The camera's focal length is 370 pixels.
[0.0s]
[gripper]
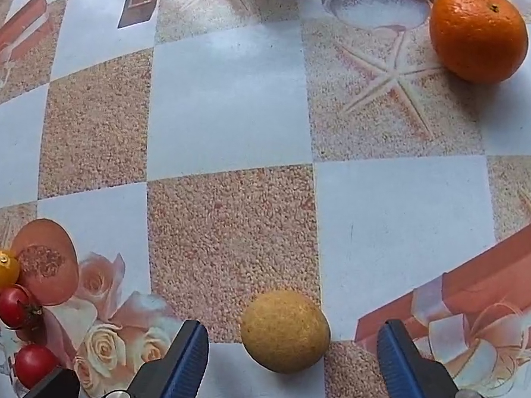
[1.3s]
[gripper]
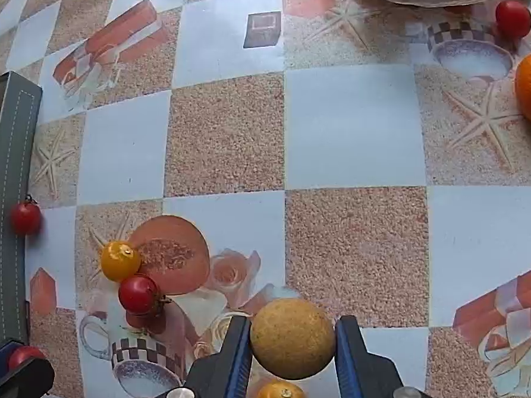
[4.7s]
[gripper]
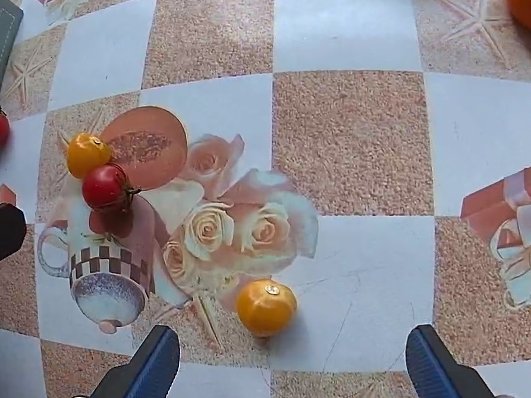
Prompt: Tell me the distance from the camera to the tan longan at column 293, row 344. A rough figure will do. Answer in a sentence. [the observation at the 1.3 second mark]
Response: The tan longan at column 293, row 344 has a depth from the camera of 101 mm.

